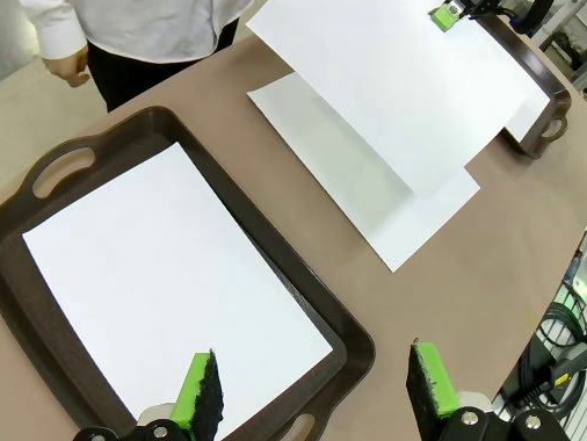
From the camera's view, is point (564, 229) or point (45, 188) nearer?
point (45, 188)

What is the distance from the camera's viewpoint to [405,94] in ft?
1.358

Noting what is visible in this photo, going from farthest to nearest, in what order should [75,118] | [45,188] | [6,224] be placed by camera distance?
[75,118] > [45,188] > [6,224]

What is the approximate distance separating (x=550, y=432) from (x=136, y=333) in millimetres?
388

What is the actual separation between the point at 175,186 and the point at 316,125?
0.202 meters

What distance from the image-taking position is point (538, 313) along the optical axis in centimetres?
53.6

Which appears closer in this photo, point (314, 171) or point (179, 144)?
point (179, 144)

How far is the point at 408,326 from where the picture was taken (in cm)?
47.7

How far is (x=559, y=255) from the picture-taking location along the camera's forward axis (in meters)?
0.587

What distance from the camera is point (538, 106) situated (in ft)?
2.296

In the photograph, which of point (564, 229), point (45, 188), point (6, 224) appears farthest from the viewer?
point (564, 229)

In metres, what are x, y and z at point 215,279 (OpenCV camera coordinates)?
(-0.083, 0.062, 0.434)

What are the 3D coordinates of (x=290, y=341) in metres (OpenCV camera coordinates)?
(-0.003, 0.128, 0.432)

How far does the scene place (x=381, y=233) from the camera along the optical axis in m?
0.512

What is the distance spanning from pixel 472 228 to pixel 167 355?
1.411 ft

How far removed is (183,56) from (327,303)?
48.6 cm

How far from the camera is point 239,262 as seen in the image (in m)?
0.447

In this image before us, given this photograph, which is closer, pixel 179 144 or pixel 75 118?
pixel 179 144

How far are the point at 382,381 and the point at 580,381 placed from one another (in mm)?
554

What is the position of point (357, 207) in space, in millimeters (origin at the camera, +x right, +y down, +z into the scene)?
(80, -17, 516)

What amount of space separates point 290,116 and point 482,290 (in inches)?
13.63

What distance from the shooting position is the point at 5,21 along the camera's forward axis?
144.9 cm

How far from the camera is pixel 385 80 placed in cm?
41.6
